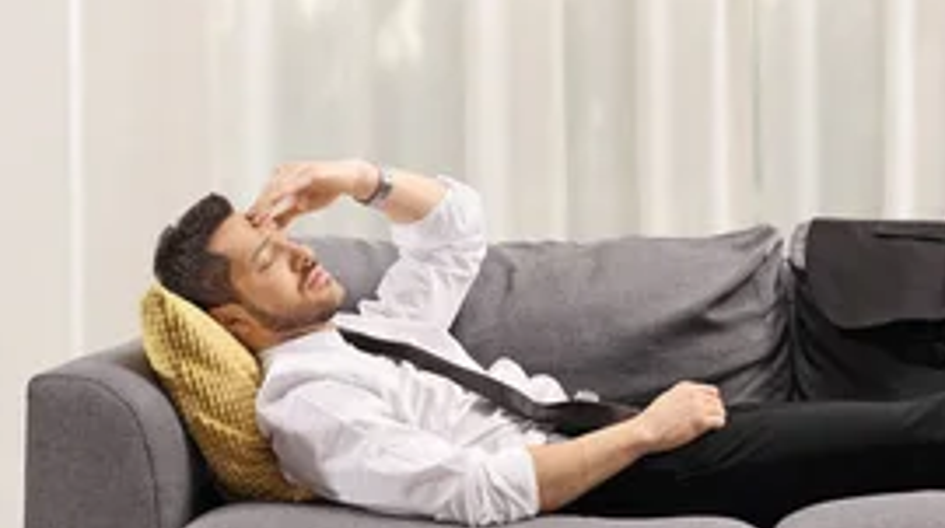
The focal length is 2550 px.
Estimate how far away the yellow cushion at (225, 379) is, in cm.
386.9
